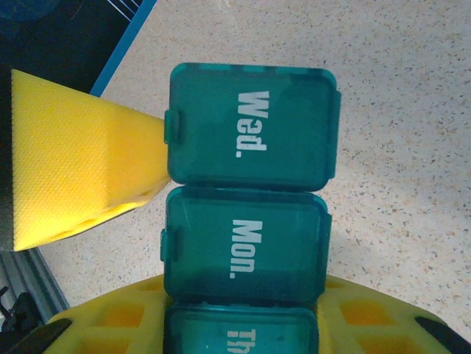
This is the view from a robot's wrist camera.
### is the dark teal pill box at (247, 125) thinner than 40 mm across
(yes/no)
yes

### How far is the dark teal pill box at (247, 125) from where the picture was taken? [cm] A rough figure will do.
approx. 7 cm

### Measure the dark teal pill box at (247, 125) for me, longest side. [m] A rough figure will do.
approx. 0.04 m

